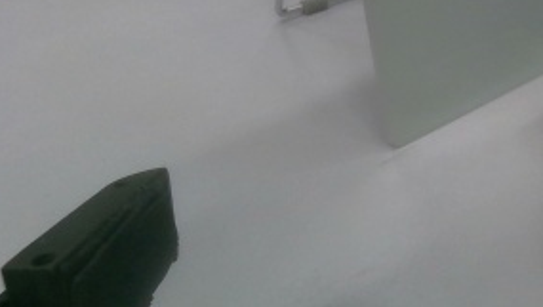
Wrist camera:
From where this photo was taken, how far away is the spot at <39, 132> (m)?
0.235 m
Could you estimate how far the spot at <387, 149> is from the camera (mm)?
197 mm
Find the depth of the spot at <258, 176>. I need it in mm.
195 mm
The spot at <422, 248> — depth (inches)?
6.3 in
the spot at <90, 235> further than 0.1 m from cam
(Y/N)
N
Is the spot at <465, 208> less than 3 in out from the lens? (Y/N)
N
